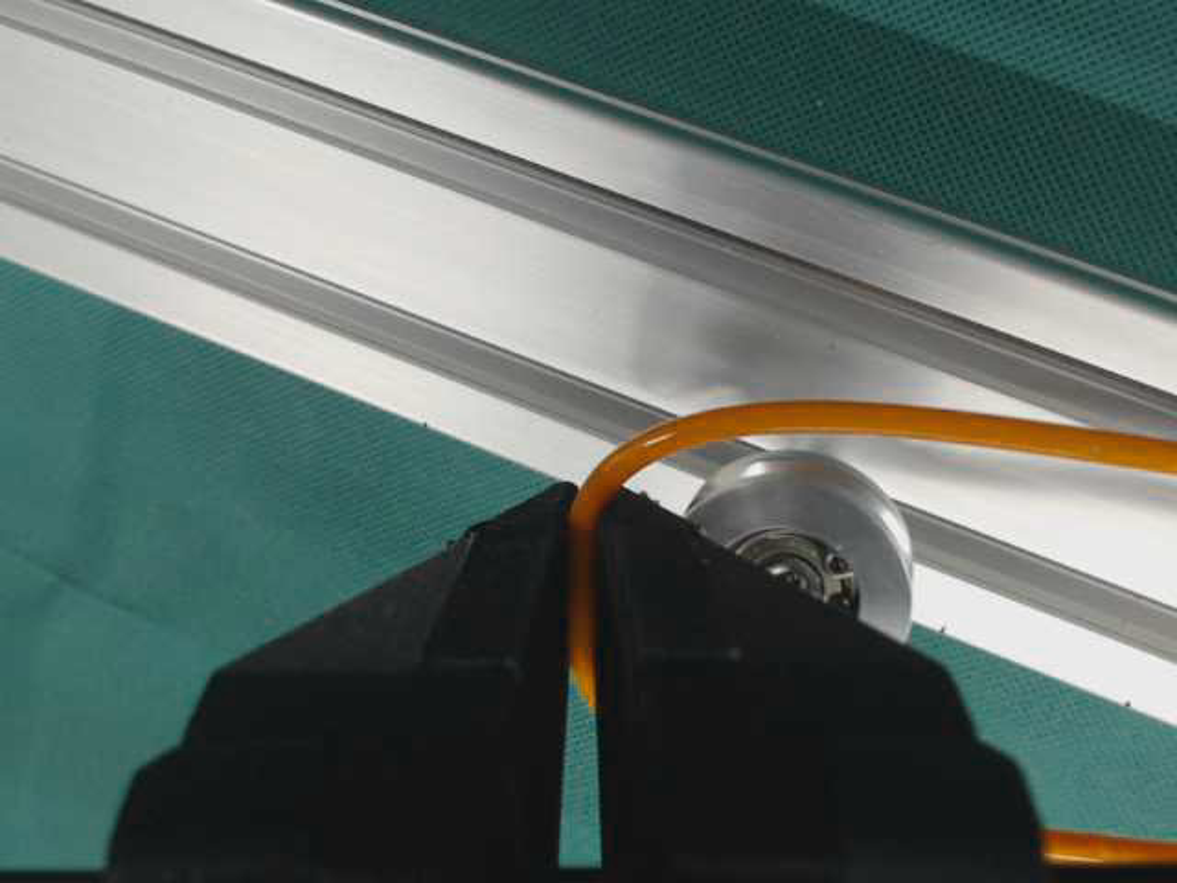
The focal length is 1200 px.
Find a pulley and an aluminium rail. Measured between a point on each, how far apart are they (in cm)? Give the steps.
Pulley: pixel (800, 534), depth ≈ 14.7 cm
Aluminium rail: pixel (462, 241), depth ≈ 17.8 cm
Gap in the image plane ≈ 6.1 cm
Depth gap = 17.8 - 14.7 = 3.1 cm
Total distance = sqrt(gap in the image plane^2 + depth gap^2) = sqrt(6.1^2 + 3.1^2) = 6.8 cm
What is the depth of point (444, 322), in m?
0.18
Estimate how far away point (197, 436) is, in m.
0.24
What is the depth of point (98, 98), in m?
0.19
